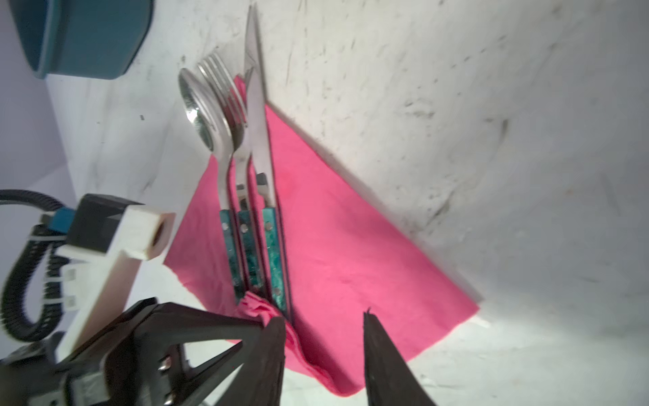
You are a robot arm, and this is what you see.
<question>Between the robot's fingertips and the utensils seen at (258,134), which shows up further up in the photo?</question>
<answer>In the photo, the utensils seen at (258,134) appears further up.</answer>
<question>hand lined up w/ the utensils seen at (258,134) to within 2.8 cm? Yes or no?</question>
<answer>no</answer>
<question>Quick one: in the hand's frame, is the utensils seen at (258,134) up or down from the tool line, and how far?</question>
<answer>It's 5.2 cm up in the gripper's frame.</answer>
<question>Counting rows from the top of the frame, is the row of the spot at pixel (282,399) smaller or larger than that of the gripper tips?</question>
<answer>The row number is larger for the spot at pixel (282,399).</answer>
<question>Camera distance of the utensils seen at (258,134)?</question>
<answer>Roughly 15.9 cm from the viewpoint.</answer>
